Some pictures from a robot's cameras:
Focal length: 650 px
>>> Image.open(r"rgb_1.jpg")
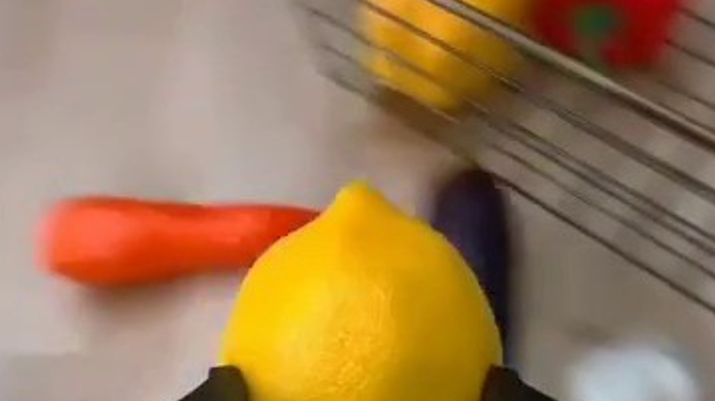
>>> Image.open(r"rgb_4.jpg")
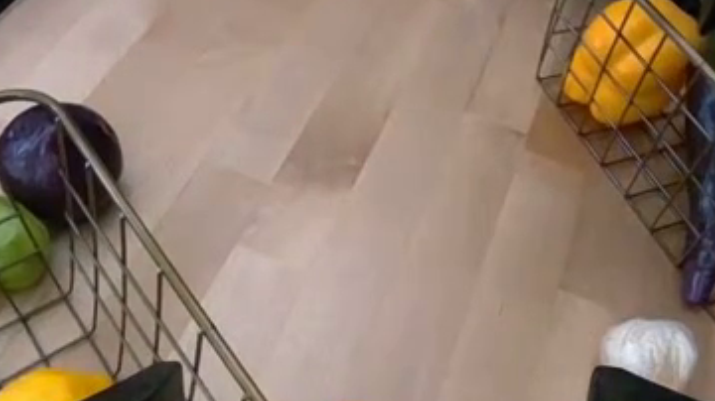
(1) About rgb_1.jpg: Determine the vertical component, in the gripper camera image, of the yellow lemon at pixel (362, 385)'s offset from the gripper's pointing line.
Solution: Up 0.7 centimeters.
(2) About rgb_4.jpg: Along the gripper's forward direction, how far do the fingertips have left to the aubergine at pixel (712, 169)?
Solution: 30.3 centimeters.
